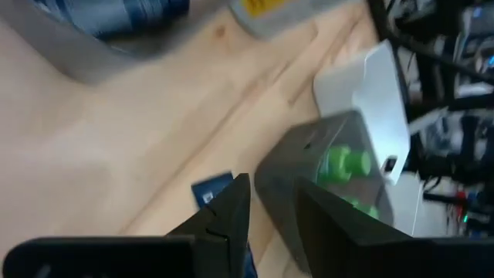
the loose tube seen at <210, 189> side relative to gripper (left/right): left
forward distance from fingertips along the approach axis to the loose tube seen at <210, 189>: 4.3 inches
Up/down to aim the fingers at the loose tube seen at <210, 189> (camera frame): down
